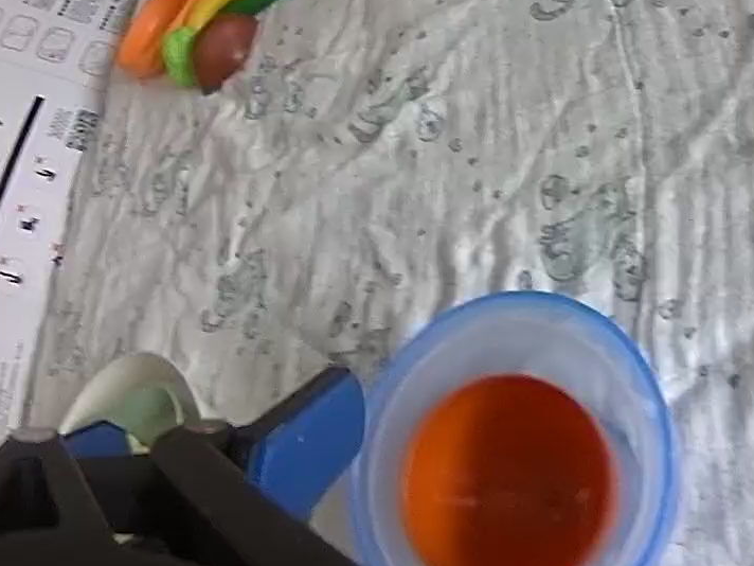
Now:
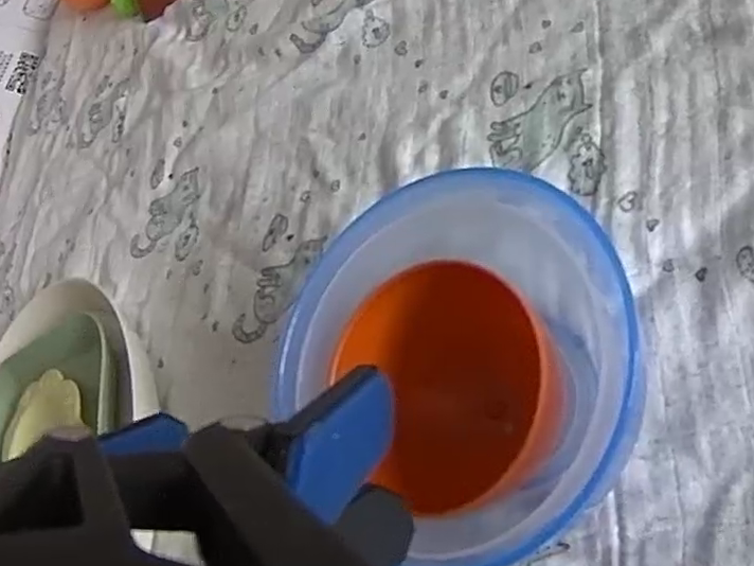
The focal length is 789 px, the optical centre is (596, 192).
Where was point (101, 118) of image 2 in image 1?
[164, 188]
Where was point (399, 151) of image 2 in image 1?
[456, 249]
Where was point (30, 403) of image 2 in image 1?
hidden
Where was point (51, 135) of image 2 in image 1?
[115, 199]
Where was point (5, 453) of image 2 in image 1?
hidden
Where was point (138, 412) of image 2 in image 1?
hidden
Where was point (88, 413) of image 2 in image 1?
hidden
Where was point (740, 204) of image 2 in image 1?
out of view
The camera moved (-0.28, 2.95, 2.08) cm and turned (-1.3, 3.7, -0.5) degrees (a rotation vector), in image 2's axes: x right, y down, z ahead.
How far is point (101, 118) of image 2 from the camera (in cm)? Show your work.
In image 1: (164, 188)
Lens distortion: too large to triangulate
Depth by eye ≈ 39.7 cm
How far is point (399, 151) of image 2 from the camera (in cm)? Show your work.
In image 1: (456, 249)
Lens distortion: small
With the camera's turn undone = (456, 249) rotated by (1.3, -3.7, 0.5) degrees = (403, 230)
Parallax in y = 230 − 151 = 79 px
Pixels from centre = 230 − 192 = 38 px
Depth = (focal length × move down − pixels from centre × move ahead) / parallax = (789 × 2.95 − 38 × 2.08) / 79 = (2327.55 − 79.04) / 79 = 2248.51 / 79 = 28.5 cm
